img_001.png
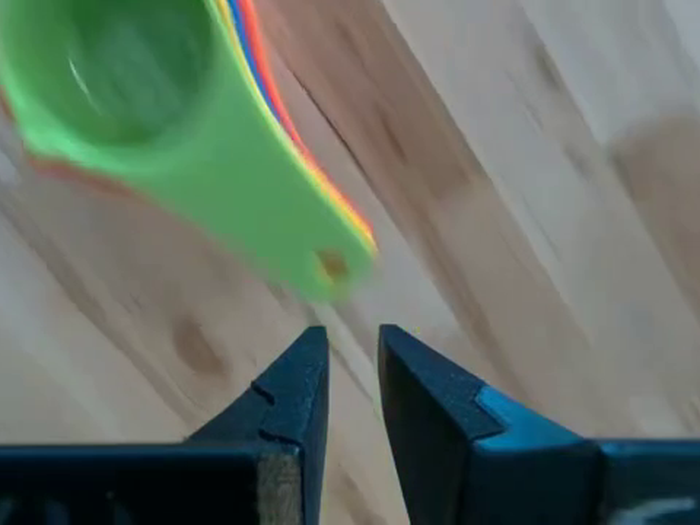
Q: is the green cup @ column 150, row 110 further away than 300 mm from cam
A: nope
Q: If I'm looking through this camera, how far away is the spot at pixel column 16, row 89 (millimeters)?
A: 129 mm
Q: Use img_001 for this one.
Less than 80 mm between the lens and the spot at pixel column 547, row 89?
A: nope
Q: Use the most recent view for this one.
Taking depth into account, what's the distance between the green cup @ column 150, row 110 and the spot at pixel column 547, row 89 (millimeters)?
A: 153 mm
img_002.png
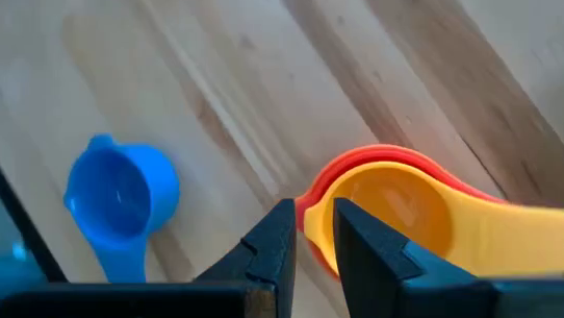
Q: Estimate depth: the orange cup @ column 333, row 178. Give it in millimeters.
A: 184 mm
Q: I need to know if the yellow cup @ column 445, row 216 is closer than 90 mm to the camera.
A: nope
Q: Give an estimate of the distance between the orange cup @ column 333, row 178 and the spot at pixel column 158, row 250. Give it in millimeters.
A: 187 mm
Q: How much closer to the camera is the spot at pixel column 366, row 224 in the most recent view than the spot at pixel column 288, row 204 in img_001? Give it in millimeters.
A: 59 mm
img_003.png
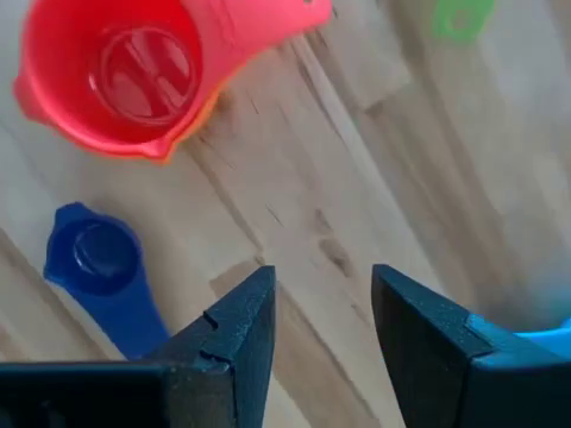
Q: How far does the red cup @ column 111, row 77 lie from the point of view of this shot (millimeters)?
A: 214 mm
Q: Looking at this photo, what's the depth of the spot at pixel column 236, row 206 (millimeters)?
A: 245 mm
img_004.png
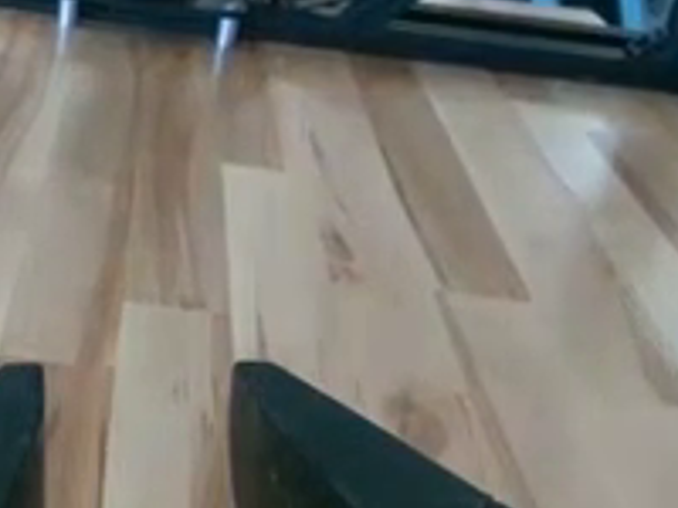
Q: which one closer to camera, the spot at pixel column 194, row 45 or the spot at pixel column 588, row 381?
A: the spot at pixel column 588, row 381
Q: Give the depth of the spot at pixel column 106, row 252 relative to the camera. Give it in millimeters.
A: 466 mm
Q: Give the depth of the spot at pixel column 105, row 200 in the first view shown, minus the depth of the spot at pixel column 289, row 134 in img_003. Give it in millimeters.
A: -35 mm
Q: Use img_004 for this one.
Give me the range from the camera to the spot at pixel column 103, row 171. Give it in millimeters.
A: 535 mm
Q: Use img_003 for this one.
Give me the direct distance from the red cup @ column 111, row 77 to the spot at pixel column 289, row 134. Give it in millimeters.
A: 105 mm
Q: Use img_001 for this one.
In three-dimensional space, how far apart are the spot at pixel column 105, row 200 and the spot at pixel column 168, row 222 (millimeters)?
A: 29 mm
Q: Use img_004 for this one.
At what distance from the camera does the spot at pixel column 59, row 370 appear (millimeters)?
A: 386 mm
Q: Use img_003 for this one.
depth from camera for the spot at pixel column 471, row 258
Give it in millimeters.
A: 257 mm
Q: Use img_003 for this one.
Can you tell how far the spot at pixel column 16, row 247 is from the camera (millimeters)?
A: 247 mm
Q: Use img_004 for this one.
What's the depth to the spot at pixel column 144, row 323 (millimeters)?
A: 425 mm
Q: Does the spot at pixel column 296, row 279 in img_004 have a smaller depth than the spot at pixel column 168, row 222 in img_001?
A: nope
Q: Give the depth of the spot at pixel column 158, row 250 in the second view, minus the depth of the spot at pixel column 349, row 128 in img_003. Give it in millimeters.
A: 58 mm
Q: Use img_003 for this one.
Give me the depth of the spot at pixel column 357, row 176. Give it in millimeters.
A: 243 mm
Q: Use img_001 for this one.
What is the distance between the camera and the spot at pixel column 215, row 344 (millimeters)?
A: 219 mm
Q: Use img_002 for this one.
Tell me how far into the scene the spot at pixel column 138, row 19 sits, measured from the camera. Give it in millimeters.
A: 271 mm
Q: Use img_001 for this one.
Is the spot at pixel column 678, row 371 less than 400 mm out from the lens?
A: yep
